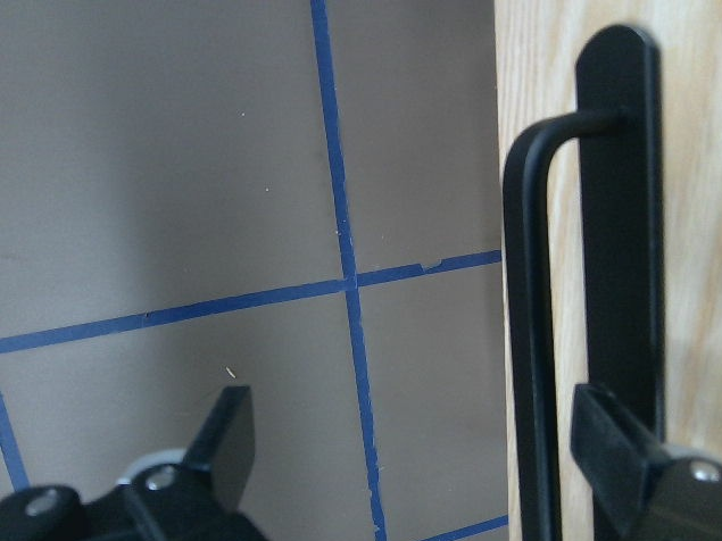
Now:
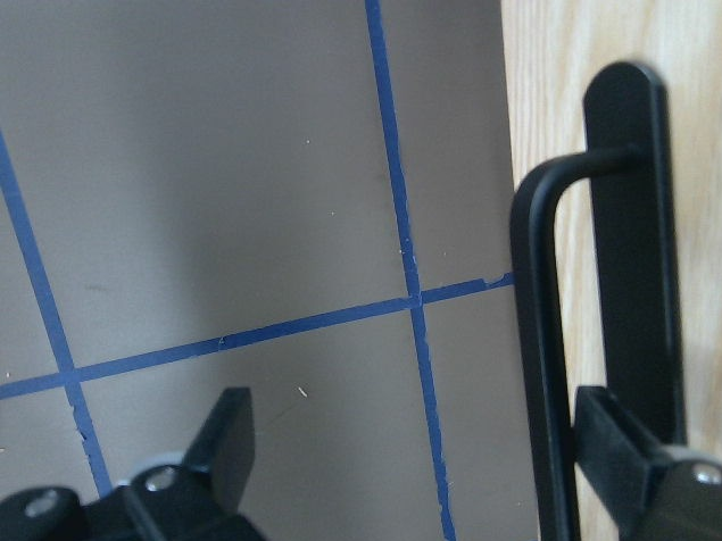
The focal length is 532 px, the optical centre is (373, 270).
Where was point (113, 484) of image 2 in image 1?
[24, 464]
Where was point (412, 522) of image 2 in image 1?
[341, 507]
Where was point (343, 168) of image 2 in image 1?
[280, 144]
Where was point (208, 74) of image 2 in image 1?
[138, 35]
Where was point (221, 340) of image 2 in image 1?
[144, 316]
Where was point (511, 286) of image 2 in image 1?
[447, 273]
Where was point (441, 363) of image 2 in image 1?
[375, 347]
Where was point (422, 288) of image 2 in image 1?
[358, 270]
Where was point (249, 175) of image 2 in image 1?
[180, 145]
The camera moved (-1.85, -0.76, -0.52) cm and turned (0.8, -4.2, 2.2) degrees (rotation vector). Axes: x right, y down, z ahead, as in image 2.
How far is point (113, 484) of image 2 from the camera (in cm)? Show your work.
Match in image 1: (24, 464)
Lens distortion: small
With the camera's turn undone = (24, 464) rotated by (-0.8, 4.2, -2.2) degrees = (83, 476)
Parallax in x = 83 - 113 = -30 px
Pixels from centre = 83 - 373 = -290 px
Depth = (focal length · move right - pixels from centre · move ahead) / parallax = (532 · (-1.85) - (-290) · (-0.52)) / (-30) = (-984.2 - 150.8) / (-30) = -1135 / (-30) = 37.8 cm
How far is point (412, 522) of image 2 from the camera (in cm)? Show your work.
Match in image 1: (341, 507)
Lens distortion: small
With the camera's turn undone = (341, 507) rotated by (-0.8, 4.2, -2.2) degrees = (389, 516)
Parallax in x = 389 - 412 = -23 px
Pixels from centre = 389 - 373 = 16 px
Depth = (focal length · move right - pixels from centre · move ahead) / parallax = (532 · (-1.85) - 16 · (-0.52)) / (-23) = (-984.2 - (-8.32)) / (-23) = -975.88 / (-23) = 42.4 cm
